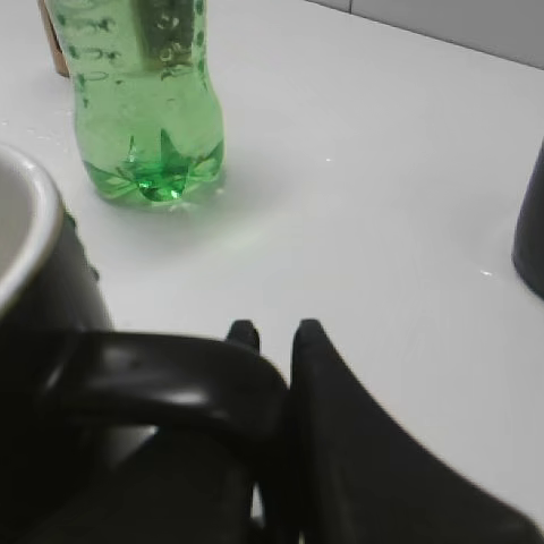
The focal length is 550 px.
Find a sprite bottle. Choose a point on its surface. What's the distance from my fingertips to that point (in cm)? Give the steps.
Where the fingertips would meet: at (278, 368), depth ≈ 12.1 cm
Sprite bottle: at (149, 118), depth ≈ 20.7 cm
Ahead = object depth - fingertip depth = 20.7 - 12.1 = 8.6 cm
Right of the fingertips ≈ -4.9 cm
Down from the fingertips ≈ -7.5 cm
Total distance = √(ahead² + right² + down²) = √(8.6² + (-4.9)² + (-7.5)²) = 12.4 cm
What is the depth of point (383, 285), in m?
0.190
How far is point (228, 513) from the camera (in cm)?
6.0
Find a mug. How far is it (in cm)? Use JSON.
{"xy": [27, 376], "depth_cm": 7.4}
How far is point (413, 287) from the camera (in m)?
0.190
